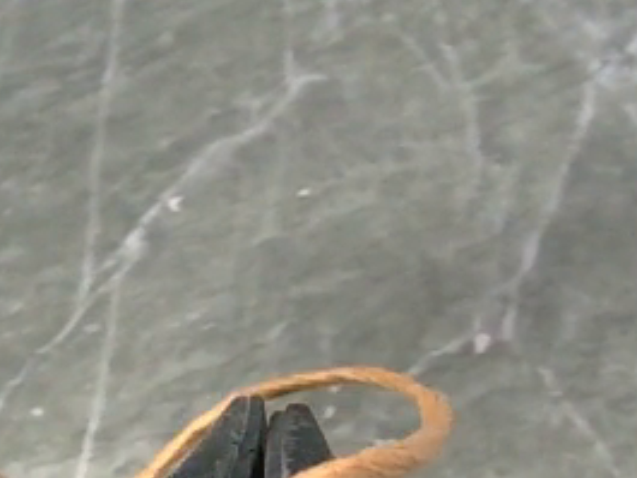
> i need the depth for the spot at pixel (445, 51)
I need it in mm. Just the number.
566
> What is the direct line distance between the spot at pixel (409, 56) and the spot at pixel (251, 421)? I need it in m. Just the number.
0.456
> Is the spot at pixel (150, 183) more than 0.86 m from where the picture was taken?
No.
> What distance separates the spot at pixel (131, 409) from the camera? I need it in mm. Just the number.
499
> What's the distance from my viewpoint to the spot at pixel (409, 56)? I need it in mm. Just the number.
569
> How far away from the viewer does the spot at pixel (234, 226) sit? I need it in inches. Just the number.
21.2
